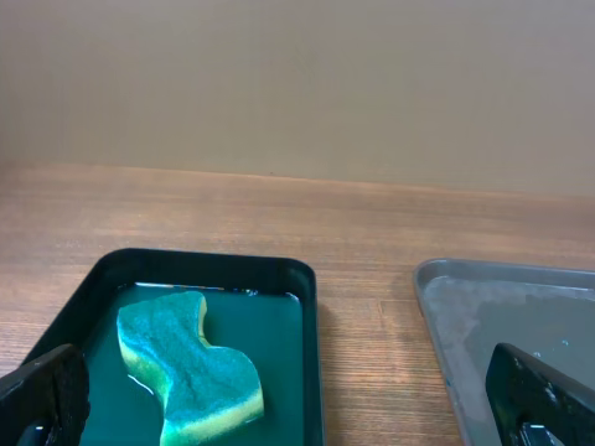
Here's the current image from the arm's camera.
(1) the depth at the plain beige wall at pixel x=288, y=74?
Solution: approx. 538 mm
(2) What distance is there between the spot at pixel x=427, y=202 and the plain beige wall at pixel x=288, y=74?
Solution: approx. 261 mm
(3) Tell me how far into the scene the spot at pixel x=427, y=202 sits, measured from the camera.
Solution: approx. 572 mm
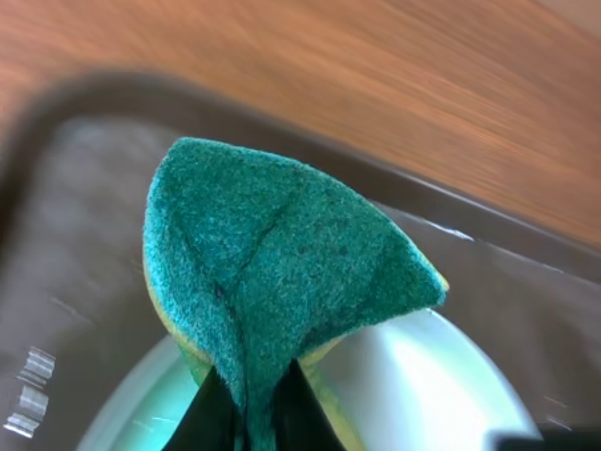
(4) the depth at the folded sponge at pixel x=271, y=280?
Solution: approx. 88 mm
(5) What distance is there between the spot at pixel x=439, y=365 and the plate at pixel x=431, y=399?
Solution: approx. 16 mm
(6) Tell me how far into the scene the plate at pixel x=431, y=399 sits, measured from the camera.
Solution: approx. 190 mm
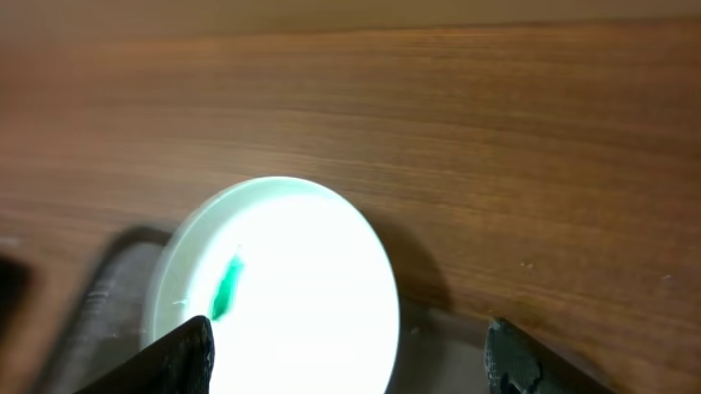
(7) the depth at the spot at pixel x=299, y=184?
Solution: approx. 267 mm
(8) What distance is there between the spot at pixel x=299, y=184 and the white plate at pixel x=287, y=290?
Solution: approx. 75 mm
(9) Tell me how far into the scene the white plate at pixel x=287, y=290 sits, measured from the camera.
Solution: approx. 275 mm
